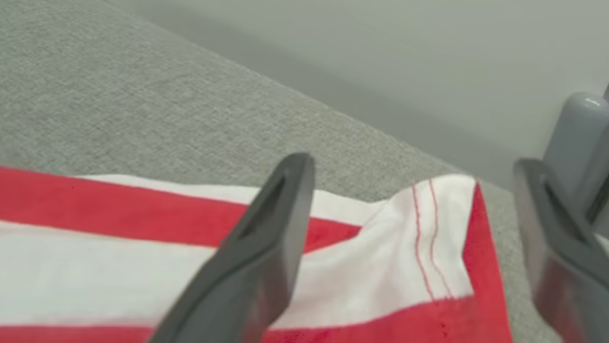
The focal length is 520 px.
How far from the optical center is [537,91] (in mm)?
399

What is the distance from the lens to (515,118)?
16.81 inches

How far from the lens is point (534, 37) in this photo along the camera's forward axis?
1.221 ft

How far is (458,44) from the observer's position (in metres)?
0.421

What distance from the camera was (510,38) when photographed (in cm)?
38.6

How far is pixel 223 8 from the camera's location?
1.944ft

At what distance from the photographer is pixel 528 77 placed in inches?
15.62

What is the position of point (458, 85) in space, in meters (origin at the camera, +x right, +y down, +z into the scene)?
(0.136, -0.079, 0.446)

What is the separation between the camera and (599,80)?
361 millimetres

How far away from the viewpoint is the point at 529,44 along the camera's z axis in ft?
1.242
